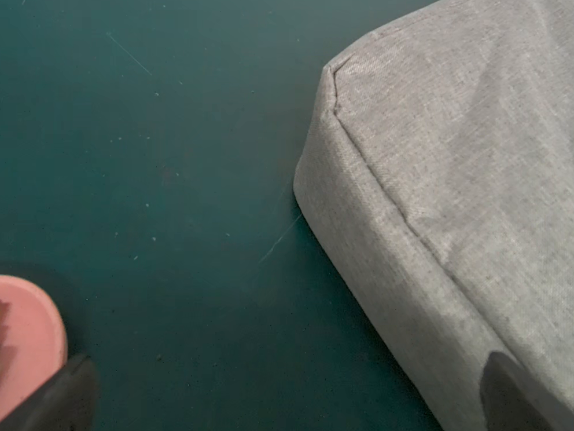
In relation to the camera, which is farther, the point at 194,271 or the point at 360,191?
the point at 194,271

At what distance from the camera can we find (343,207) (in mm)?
144

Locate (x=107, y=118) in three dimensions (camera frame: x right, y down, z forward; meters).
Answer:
(-0.102, -0.053, 0.217)

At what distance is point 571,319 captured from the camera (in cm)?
11.2

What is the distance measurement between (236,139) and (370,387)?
0.132m

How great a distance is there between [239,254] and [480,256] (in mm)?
101

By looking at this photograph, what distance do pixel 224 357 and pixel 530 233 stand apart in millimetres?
116

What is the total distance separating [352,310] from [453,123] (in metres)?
0.082

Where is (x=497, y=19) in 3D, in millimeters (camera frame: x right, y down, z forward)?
(97, -85, 169)

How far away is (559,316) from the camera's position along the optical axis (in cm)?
11.2

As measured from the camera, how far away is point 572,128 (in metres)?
0.142

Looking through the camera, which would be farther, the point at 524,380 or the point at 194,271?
the point at 194,271

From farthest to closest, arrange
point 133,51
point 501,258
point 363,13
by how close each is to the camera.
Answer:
point 363,13, point 133,51, point 501,258

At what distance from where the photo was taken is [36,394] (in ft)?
0.280

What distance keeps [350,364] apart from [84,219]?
0.134 m

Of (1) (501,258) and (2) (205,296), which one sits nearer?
(1) (501,258)

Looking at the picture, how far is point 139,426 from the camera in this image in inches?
5.76

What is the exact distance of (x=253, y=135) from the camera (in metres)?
0.219

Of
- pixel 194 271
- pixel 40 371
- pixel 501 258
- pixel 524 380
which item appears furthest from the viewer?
pixel 194 271

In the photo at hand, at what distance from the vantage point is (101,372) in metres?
0.153

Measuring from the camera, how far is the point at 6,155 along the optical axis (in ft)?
0.660

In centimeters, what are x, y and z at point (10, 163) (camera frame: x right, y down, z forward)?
(-14.2, -2.6, 19.9)

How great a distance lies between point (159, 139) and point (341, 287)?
12.3 cm
